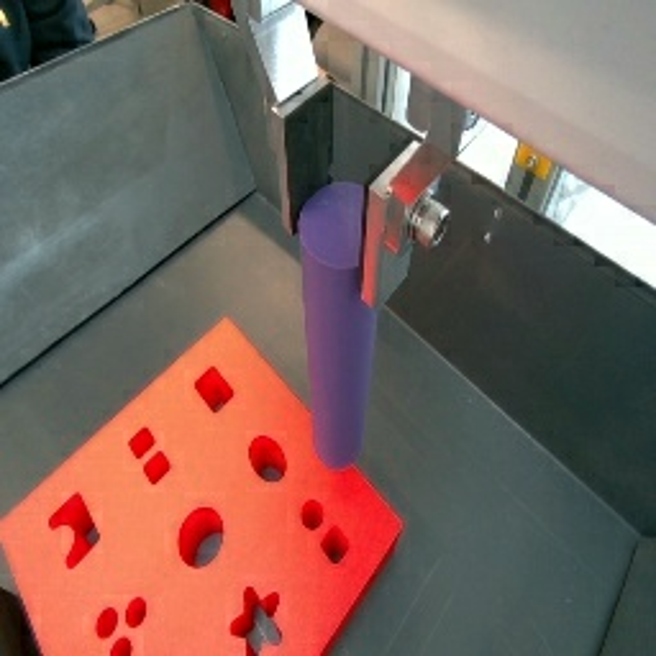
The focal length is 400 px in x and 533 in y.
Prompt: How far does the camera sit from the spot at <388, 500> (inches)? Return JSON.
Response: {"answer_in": 14.6}

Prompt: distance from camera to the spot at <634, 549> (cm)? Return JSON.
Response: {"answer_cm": 35.0}

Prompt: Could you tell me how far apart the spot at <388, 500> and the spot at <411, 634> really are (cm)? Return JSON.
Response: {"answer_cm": 8.3}

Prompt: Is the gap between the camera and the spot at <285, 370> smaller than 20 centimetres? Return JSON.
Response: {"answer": false}

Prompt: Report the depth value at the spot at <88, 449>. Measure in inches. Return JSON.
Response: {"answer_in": 13.5}

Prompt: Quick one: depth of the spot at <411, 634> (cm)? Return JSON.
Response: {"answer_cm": 32.0}

